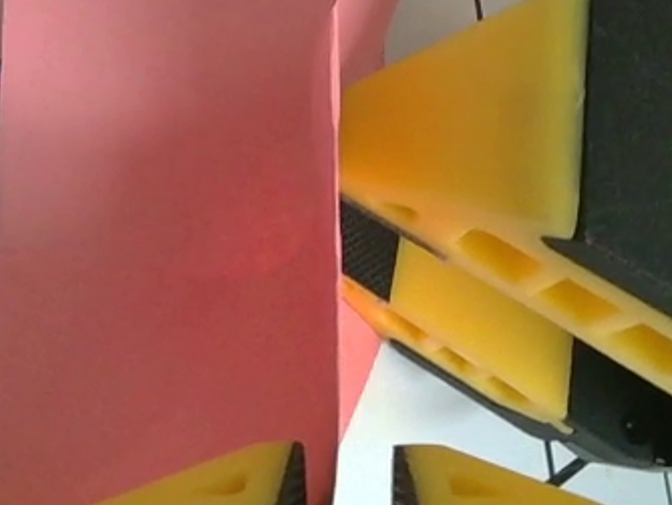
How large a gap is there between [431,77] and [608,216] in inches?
1.23

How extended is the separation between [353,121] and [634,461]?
89mm

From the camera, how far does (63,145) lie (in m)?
0.12

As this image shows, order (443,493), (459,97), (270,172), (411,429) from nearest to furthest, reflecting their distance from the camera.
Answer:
(443,493) → (459,97) → (270,172) → (411,429)

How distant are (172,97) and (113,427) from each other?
5.3cm

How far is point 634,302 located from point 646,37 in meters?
0.03

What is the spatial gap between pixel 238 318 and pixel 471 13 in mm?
139

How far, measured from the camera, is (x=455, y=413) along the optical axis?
192 millimetres

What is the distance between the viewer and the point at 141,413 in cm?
11.9

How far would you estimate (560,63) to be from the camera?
0.09m

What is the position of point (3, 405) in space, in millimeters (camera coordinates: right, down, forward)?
(-43, 19, 103)

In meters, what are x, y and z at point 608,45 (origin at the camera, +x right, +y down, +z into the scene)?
(0.033, -0.025, 0.094)

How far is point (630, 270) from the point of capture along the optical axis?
0.291 ft

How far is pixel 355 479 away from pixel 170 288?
0.195ft

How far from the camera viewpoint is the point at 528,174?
9.2cm

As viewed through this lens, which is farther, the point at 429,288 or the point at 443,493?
the point at 429,288

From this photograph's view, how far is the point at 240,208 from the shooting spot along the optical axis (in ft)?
0.44

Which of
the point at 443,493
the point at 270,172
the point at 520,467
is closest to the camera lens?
the point at 443,493

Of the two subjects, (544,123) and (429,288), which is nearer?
(544,123)

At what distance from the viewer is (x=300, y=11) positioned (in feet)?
0.50

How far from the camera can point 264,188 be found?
13.6cm

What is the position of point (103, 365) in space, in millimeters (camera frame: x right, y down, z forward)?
(-33, 16, 115)

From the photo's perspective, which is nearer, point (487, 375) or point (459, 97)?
point (459, 97)
